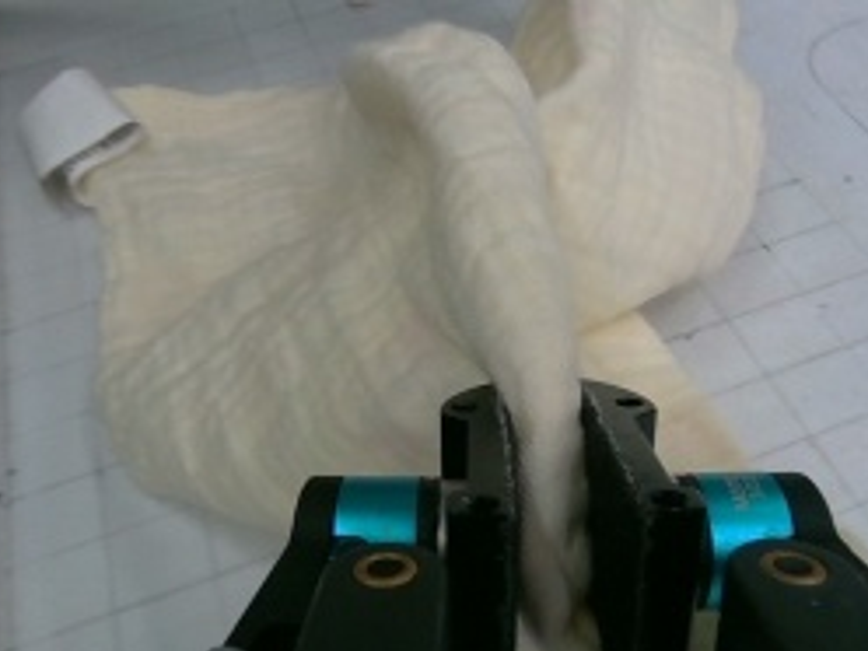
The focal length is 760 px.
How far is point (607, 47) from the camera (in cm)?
17.7
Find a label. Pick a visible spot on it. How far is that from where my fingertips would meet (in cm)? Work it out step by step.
Where the fingertips would meet: at (521, 463), depth ≈ 11.2 cm
Label: at (75, 131), depth ≈ 23.6 cm
Ahead = object depth - fingertip depth = 23.6 - 11.2 = 12.4 cm
Right of the fingertips ≈ -12.9 cm
Down from the fingertips ≈ -9.6 cm
Distance = √(ahead² + right² + down²) = √(12.4² + (-12.9)² + (-9.6)²) = 20.3 cm
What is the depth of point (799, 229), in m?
0.217
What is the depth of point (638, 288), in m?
0.189
